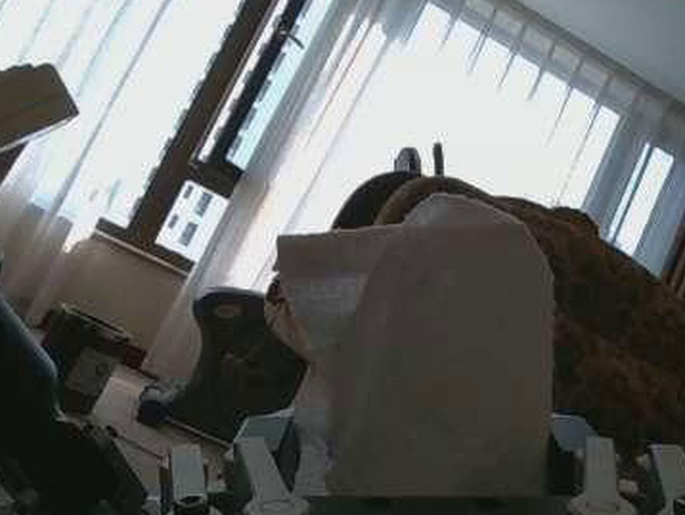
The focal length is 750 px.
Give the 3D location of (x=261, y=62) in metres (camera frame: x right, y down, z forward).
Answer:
(-0.368, -0.896, 3.464)

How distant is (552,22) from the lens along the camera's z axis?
361.7 centimetres

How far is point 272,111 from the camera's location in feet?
11.33

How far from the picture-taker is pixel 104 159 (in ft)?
11.10

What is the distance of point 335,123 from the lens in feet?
11.40

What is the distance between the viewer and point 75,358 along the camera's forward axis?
7.148ft

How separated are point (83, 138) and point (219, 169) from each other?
60.1 cm

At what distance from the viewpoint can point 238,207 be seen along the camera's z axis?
3388 mm

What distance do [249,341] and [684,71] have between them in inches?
92.84

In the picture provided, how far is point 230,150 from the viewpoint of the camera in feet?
11.33

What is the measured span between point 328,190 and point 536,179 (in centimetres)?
104.0

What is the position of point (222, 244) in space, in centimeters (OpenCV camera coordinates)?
(-52.9, -6.0, 338.9)

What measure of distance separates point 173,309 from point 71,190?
2.253 feet

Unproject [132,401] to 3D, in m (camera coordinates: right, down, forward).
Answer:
(-0.761, 0.524, 2.771)

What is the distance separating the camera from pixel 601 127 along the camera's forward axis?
373.0 cm

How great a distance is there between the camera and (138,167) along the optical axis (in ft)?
11.20

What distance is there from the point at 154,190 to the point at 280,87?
744 millimetres

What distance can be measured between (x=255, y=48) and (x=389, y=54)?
62.1 cm

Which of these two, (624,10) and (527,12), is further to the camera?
(527,12)
